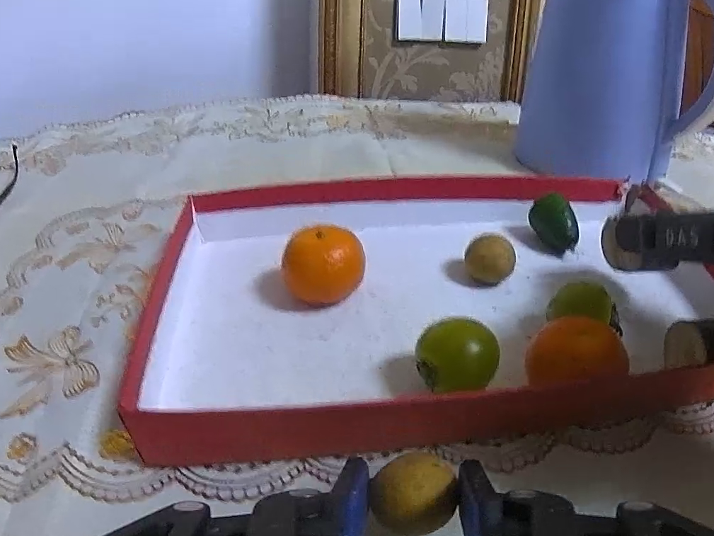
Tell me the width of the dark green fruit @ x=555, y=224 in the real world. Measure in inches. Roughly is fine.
1 inch
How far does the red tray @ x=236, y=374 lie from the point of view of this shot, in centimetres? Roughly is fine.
24 centimetres
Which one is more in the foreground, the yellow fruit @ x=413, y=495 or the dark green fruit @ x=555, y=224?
the yellow fruit
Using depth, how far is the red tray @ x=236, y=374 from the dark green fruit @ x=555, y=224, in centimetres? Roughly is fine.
21 centimetres
